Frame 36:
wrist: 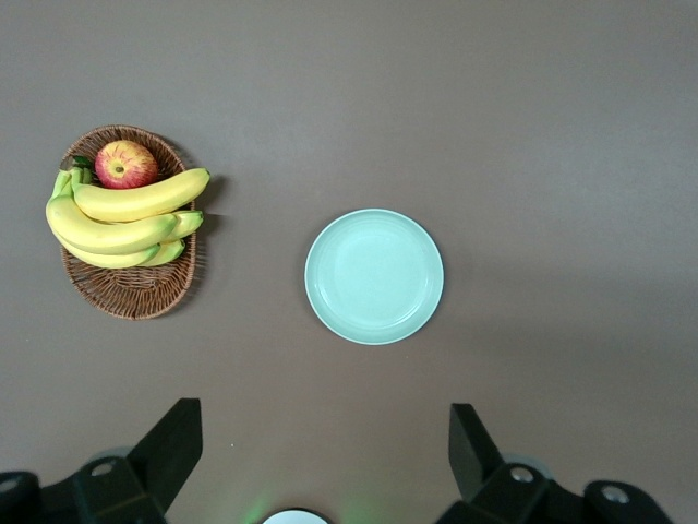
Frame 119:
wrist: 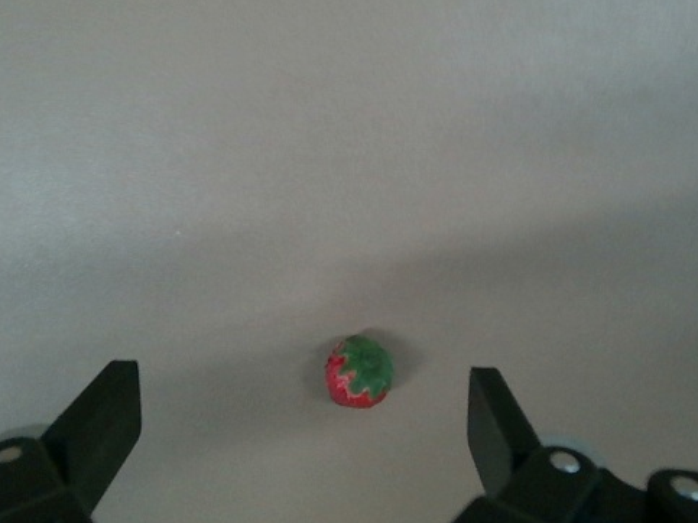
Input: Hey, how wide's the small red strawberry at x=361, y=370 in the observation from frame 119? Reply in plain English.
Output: It's about 3.1 centimetres across.
